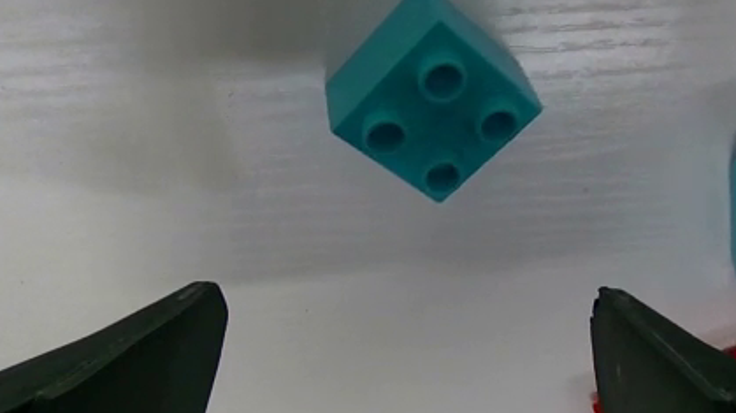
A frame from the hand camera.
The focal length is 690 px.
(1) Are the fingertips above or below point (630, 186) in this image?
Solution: Below
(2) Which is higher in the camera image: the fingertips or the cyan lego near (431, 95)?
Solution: The cyan lego near (431, 95)
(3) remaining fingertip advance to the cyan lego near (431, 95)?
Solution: Around 2.0 cm
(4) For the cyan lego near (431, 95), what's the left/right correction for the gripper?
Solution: Right: 0.7 cm
